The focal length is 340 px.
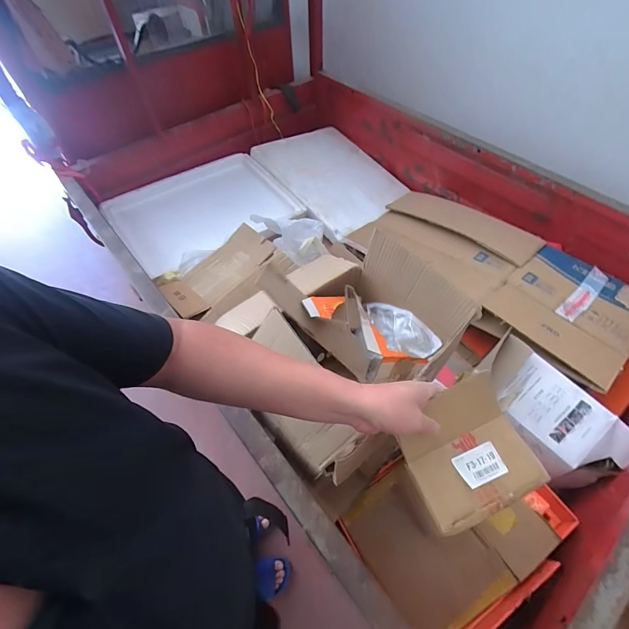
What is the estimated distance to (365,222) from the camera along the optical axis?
1.26 meters

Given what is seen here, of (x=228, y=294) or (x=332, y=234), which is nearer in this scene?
(x=228, y=294)

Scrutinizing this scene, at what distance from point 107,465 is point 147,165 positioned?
4.147 ft

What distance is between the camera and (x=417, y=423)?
39.0cm

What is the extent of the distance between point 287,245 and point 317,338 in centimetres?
40.7

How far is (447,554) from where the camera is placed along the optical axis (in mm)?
623

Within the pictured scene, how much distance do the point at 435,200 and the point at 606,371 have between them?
70.7 cm

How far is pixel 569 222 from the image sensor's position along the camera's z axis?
101.9 centimetres

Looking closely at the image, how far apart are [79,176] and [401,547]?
128.8 cm

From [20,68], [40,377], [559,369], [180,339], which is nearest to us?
[40,377]

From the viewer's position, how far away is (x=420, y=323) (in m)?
0.71

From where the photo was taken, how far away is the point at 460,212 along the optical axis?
1.10 m

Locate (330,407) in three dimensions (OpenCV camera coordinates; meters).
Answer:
(0.019, 0.107, 0.388)

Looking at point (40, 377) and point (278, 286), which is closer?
point (40, 377)

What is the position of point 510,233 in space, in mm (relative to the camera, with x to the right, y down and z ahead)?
(590, -244, 1020)

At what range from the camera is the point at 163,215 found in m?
1.28

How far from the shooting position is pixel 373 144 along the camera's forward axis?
1466 millimetres

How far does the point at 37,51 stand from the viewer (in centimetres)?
86.1

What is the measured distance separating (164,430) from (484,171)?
1220mm

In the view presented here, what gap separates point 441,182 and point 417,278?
2.623 ft

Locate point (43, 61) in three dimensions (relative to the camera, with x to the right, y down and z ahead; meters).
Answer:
(-0.710, -0.664, 0.886)

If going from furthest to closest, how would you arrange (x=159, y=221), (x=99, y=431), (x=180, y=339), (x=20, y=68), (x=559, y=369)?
1. (x=159, y=221)
2. (x=20, y=68)
3. (x=559, y=369)
4. (x=180, y=339)
5. (x=99, y=431)
